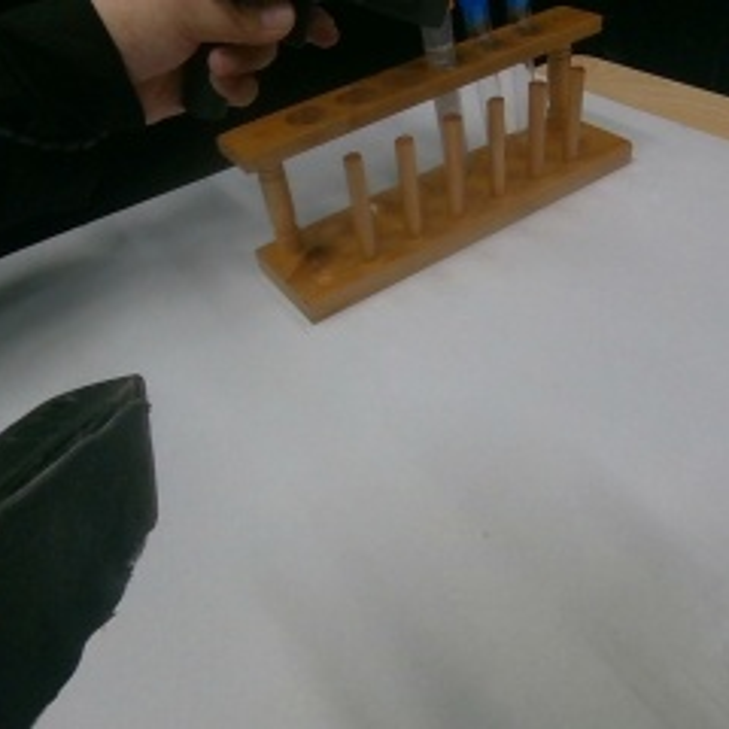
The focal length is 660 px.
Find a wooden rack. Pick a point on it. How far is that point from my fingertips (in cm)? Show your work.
Where the fingertips would meet: pixel (458, 402), depth ≈ 11.2 cm
Wooden rack: pixel (332, 259), depth ≈ 36.6 cm
Ahead = object depth − fingertip depth = 36.6 − 11.2 = 25.4 cm
Right of the fingertips ≈ -4.9 cm
Down from the fingertips ≈ -6.4 cm
Total distance = √(ahead² + right² + down²) = √(25.4² + (-4.9)² + (-6.4)²) = 26.6 cm
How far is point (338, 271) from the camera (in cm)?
35.7
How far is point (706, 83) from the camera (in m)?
1.407
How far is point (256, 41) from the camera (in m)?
0.326
